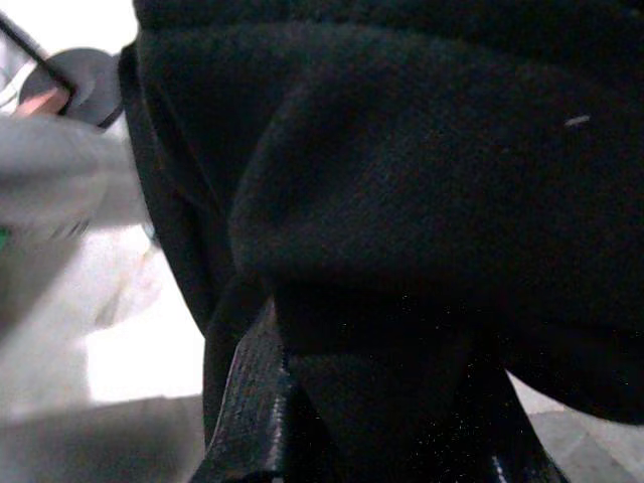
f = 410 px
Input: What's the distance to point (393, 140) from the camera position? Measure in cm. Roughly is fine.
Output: around 5 centimetres
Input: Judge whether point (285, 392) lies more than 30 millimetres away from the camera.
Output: yes
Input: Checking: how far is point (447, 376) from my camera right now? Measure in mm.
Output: around 57 millimetres
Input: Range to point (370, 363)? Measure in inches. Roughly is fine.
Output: around 2 inches
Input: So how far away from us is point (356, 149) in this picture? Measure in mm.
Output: around 53 millimetres
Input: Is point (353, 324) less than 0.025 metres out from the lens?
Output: no
